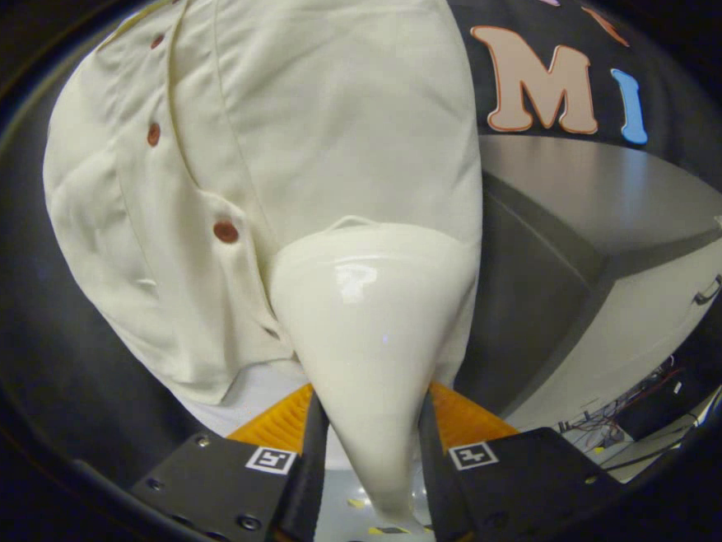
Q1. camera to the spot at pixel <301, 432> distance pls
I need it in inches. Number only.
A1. 3.4

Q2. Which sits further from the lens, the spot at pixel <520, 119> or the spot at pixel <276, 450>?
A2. spot at pixel <520, 119>

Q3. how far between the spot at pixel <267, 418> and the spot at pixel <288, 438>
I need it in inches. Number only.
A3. 0.7

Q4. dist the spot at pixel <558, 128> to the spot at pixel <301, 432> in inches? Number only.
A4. 25.0

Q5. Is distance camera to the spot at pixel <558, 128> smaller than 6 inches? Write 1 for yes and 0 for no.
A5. 0

